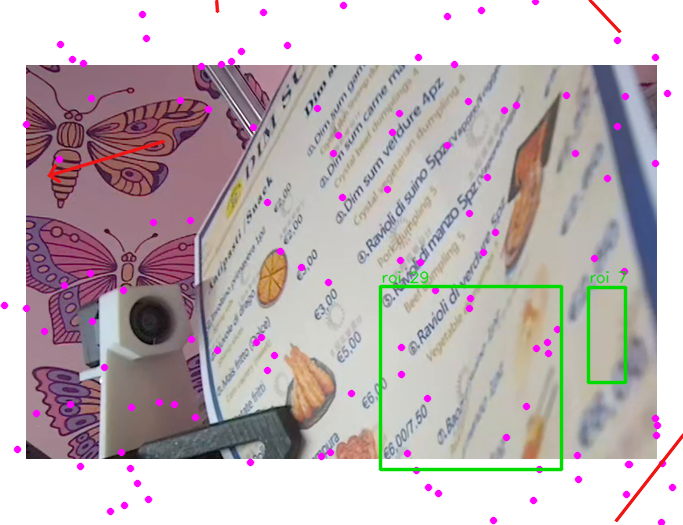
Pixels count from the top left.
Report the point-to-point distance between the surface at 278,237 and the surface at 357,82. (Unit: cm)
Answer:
6.5 centimetres
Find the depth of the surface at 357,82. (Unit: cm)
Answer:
19.4 centimetres
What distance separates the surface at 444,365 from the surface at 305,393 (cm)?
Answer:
7.0 centimetres
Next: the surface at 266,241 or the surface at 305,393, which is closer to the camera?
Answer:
the surface at 305,393
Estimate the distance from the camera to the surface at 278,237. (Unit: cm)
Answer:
22.4 centimetres
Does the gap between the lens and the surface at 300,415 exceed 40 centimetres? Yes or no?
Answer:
no
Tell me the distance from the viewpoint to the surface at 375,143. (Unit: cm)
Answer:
18.2 centimetres
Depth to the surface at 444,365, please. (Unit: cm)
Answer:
14.3 centimetres
